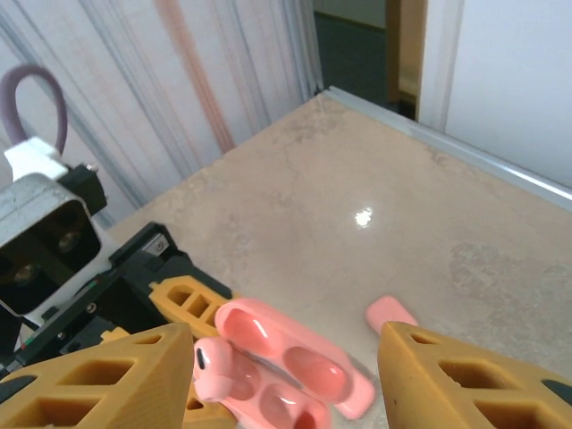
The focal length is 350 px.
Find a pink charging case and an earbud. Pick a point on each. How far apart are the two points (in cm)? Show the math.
Pink charging case: pixel (253, 326), depth ≈ 14.2 cm
Earbud: pixel (213, 352), depth ≈ 13.3 cm
Gap across the image ≈ 1.6 cm
Depth gap = 14.2 - 13.3 = 0.9 cm
Total distance = sqrt(gap across the image^2 + depth gap^2) = sqrt(1.6^2 + 0.9^2) = 1.8 cm
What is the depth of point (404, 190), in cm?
55.7
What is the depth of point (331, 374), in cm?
13.3
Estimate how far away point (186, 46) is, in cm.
63.3
